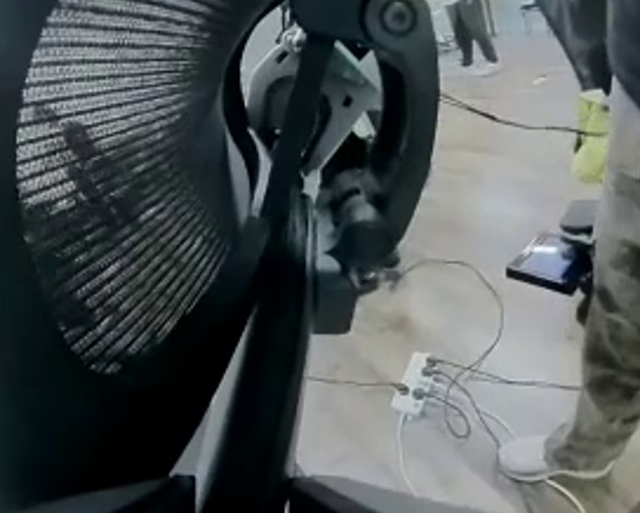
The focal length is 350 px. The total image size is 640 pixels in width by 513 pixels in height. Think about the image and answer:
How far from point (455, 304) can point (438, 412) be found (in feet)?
1.469

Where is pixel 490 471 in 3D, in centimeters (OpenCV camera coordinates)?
(47.4, 54.6, 82.0)

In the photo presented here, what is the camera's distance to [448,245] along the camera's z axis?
159.6 cm

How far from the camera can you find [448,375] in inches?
43.01

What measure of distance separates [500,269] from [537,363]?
17.67 inches

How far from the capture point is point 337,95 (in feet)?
1.017

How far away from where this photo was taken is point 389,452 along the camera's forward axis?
0.941 m

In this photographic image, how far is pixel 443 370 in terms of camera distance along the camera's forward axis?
1112mm

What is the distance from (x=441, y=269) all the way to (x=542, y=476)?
34.48 inches

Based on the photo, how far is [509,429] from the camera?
896 millimetres

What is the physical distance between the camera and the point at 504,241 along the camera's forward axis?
1493 mm

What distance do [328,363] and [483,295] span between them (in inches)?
24.84

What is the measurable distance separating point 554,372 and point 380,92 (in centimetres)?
106.1

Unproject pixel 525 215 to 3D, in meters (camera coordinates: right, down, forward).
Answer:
(0.928, -0.200, 1.567)

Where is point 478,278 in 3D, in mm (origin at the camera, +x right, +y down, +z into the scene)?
(622, 76, 1379)

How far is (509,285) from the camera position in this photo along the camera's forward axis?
130.4 cm

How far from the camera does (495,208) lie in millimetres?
1674
